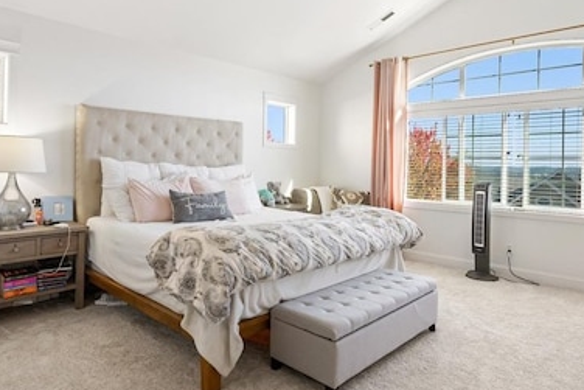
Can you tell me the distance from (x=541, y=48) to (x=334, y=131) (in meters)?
2.67

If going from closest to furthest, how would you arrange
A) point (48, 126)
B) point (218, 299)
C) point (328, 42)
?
point (218, 299) → point (48, 126) → point (328, 42)

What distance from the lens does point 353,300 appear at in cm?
248

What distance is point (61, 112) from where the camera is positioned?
11.6 ft

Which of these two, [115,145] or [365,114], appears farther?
[365,114]

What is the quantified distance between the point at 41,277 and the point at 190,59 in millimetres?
2637

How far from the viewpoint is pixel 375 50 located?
5410 millimetres

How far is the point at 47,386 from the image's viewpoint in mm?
2215

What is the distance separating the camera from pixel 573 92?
4.10 metres

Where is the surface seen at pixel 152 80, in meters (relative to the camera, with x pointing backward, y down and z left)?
(-4.15, -1.21, 1.46)

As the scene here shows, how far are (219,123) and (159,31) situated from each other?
47.1 inches

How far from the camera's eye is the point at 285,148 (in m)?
5.63

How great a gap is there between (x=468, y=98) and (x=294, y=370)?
3750 mm

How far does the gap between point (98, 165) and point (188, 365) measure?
2090mm

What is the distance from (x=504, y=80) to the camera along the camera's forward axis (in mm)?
4544

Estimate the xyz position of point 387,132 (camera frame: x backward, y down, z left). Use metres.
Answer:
(-5.17, -0.81, -1.20)

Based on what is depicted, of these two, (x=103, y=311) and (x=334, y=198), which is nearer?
(x=103, y=311)

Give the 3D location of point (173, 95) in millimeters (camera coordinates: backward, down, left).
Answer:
(-4346, -1096, 1302)

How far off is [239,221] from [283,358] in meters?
1.45

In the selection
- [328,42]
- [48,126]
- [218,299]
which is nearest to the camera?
[218,299]

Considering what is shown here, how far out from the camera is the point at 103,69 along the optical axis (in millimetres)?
3761

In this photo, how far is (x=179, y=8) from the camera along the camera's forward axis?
11.9 feet

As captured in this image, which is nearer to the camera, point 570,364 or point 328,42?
point 570,364
